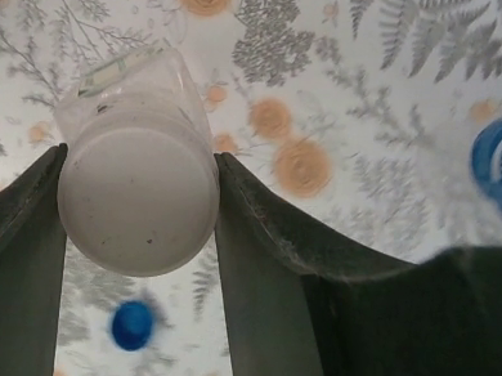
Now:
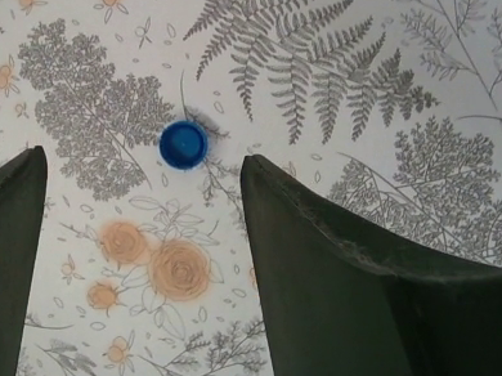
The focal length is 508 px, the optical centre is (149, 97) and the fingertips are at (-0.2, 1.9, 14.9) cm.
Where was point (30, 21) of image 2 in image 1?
[32, 155]
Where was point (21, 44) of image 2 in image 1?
[17, 173]
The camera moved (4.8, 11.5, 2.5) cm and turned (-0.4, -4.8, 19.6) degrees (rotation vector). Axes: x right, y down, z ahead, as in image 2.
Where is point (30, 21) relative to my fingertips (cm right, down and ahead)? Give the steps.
In image 1: (32, 155)
Lens distortion: small
Without the rotation = (32, 155) rotated by (0.4, 4.8, -19.6) degrees = (100, 179)
Shift in y = 179 - 21 = 158 px
Pixels from centre = 179 - 97 = 82 px
Depth = (focal length * move down - pixels from centre * move ahead) / shift = (508 * 11.5 - 82 * 2.5) / 158 = (5842 - 205) / 158 = 5637 / 158 = 35.7 cm
Right of the camera = (x - centre x) * depth / focal length = (30 - 149) * 35.7 / 508 = -8.4 cm
Down from the camera = (y - centre y) * depth / focal length = (21 - 97) * 35.7 / 508 = -5.3 cm
From the fingertips = (right, down, depth) - fingertips = (-8.4, -5.3, 35.7) - (-0.2, 1.9, 14.9) = (-8.2, -7.2, 20.8) cm
Between the fingers? no
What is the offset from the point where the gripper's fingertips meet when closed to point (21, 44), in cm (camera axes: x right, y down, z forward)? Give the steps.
In image 1: (17, 173)
Lens distortion: small
Without the rotation = (17, 173) rotated by (0.4, 4.8, -19.6) degrees = (93, 200)
Shift in y = 200 - 44 = 156 px
Pixels from centre = 200 - 97 = 103 px
Depth = (focal length * move down - pixels from centre * move ahead) / shift = (508 * 11.5 - 103 * 2.5) / 156 = (5842 - 257.5) / 156 = 5584.5 / 156 = 35.8 cm
Right of the camera = (x - centre x) * depth / focal length = (21 - 149) * 35.8 / 508 = -9.0 cm
Down from the camera = (y - centre y) * depth / focal length = (44 - 97) * 35.8 / 508 = -3.7 cm
From the fingertips = (right, down, depth) - fingertips = (-9.0, -3.7, 35.8) - (-0.2, 1.9, 14.9) = (-8.8, -5.6, 20.9) cm
Between the fingers? no
